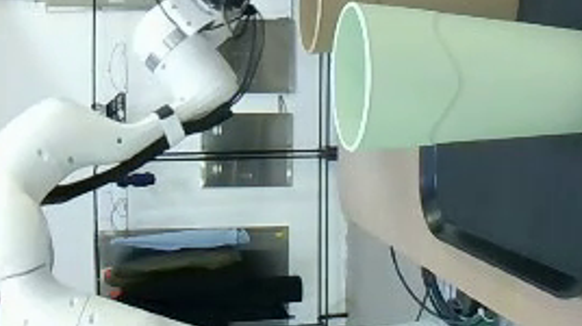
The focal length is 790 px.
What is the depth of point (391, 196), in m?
0.925
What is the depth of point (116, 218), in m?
4.098
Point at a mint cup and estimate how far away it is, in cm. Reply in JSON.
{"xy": [424, 77], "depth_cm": 42.3}
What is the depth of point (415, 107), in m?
0.428
